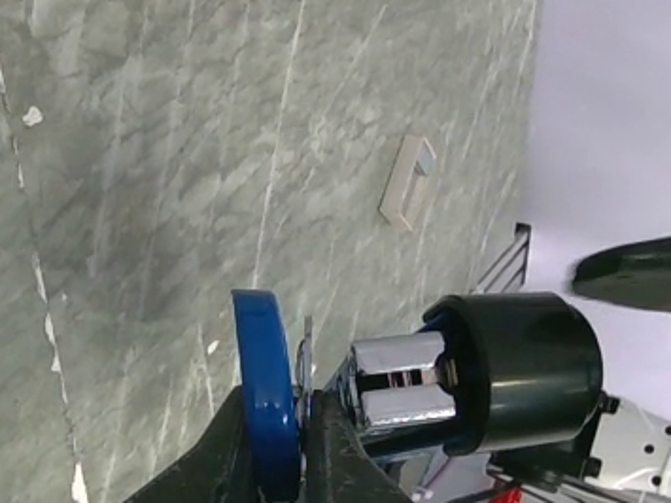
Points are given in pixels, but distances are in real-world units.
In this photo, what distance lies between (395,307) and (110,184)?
0.304 meters

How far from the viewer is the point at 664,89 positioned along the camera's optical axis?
720mm

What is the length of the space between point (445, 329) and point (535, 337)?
1.5 centimetres

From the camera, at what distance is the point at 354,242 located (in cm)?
44.9

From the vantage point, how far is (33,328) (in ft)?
0.794

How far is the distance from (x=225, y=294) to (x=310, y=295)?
0.082 m

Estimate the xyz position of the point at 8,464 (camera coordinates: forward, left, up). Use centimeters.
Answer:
(24.3, 11.1, -7.2)

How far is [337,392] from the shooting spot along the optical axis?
0.128 meters

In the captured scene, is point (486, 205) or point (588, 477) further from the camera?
point (486, 205)

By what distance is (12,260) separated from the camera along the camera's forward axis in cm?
23.1

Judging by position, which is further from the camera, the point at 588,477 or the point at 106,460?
the point at 588,477

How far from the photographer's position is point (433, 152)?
526 mm

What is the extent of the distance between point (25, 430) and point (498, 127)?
0.515m

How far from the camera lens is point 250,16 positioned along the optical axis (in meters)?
0.315

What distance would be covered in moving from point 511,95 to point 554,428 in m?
0.589

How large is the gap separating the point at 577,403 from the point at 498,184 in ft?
1.932

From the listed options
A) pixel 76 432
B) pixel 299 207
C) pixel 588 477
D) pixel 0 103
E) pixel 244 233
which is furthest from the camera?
pixel 588 477

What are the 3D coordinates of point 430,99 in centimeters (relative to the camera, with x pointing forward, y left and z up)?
(50.6, -6.3, 10.1)

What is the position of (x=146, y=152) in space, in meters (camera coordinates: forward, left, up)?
(0.275, 0.070, 0.036)

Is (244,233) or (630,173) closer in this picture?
(244,233)

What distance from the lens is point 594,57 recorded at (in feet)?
2.421

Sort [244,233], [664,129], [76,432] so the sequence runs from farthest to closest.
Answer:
[664,129], [244,233], [76,432]

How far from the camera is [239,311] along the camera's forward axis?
0.118m
